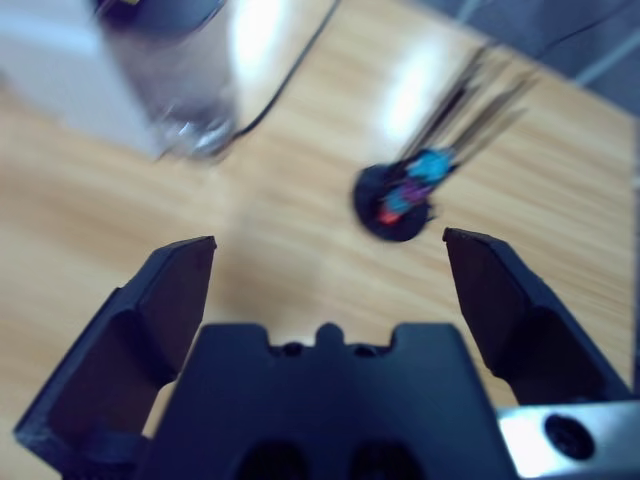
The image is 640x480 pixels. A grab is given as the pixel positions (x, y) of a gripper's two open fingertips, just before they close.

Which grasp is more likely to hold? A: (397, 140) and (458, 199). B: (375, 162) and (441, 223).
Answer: A

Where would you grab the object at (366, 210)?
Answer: [[403, 147], [445, 199]]

